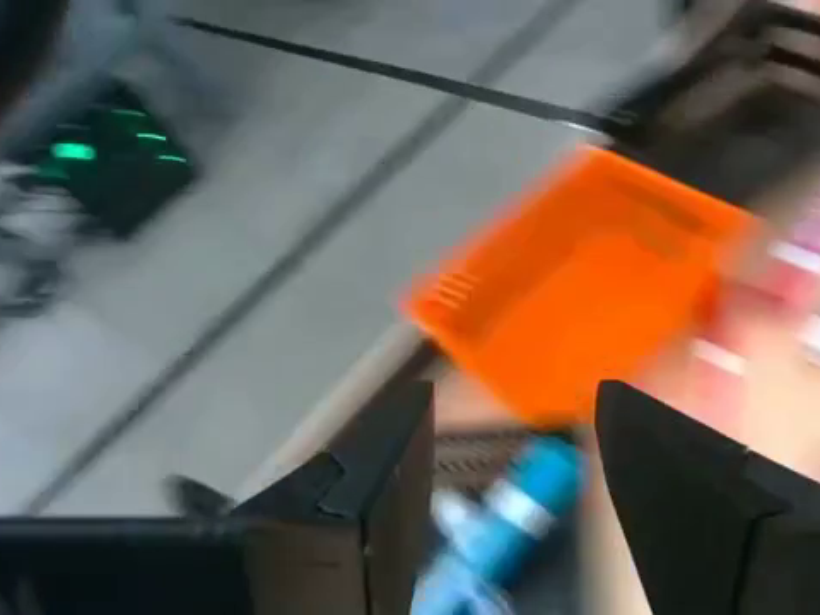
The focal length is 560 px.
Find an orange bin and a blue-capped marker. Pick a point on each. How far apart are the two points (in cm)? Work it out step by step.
Orange bin: at (585, 299), depth ≈ 33.9 cm
Blue-capped marker: at (508, 511), depth ≈ 24.0 cm
Gap in the image plane ≈ 10.9 cm
Depth gap = 33.9 - 24.0 = 9.9 cm
Total distance = √(gap in the image plane² + depth gap²) = √(10.9² + 9.9²) = 14.7 cm
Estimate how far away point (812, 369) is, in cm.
27.3
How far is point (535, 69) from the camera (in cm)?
211.1
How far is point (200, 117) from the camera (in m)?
2.862
